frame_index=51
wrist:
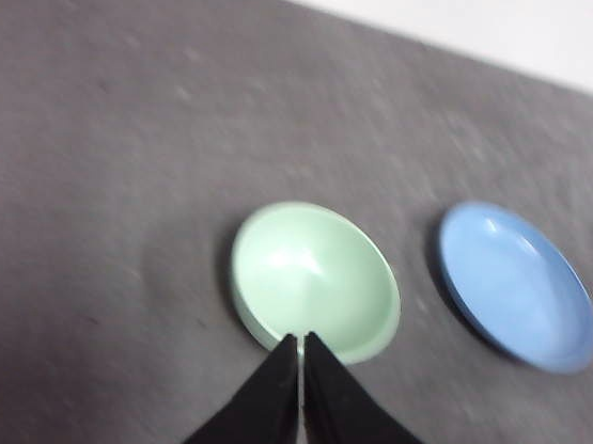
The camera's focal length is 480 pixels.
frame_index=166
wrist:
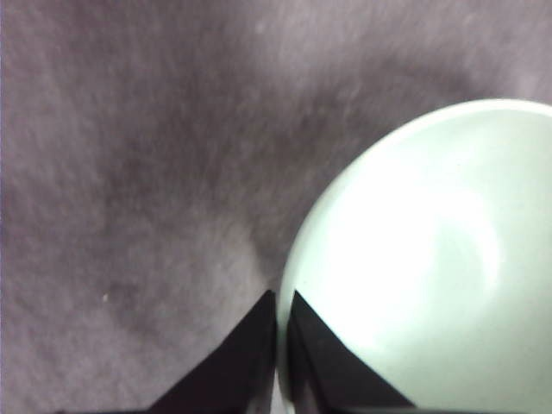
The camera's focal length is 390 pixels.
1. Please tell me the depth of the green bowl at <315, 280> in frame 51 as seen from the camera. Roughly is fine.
417 millimetres.
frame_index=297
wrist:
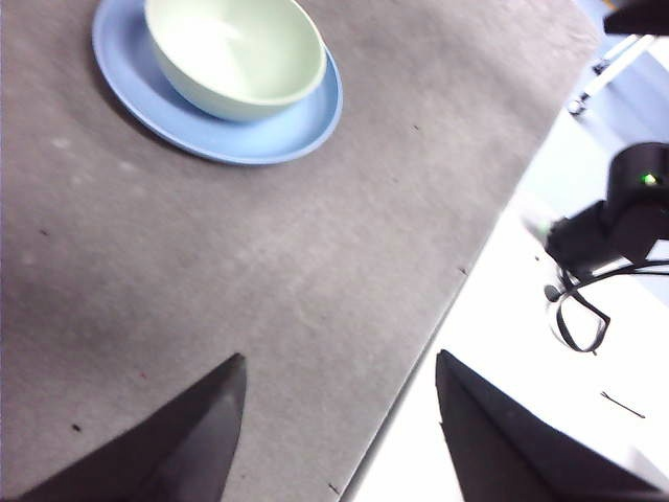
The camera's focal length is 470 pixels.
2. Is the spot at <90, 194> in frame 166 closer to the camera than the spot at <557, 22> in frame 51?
Yes.
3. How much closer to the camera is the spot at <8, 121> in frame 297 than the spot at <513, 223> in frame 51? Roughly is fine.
260 millimetres.
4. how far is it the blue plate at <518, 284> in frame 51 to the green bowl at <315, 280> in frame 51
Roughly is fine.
262 millimetres.
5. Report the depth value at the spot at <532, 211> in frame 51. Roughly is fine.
657 millimetres.
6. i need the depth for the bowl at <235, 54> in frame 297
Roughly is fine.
423 millimetres.
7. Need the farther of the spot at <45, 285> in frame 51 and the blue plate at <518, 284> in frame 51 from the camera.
The blue plate at <518, 284> in frame 51.
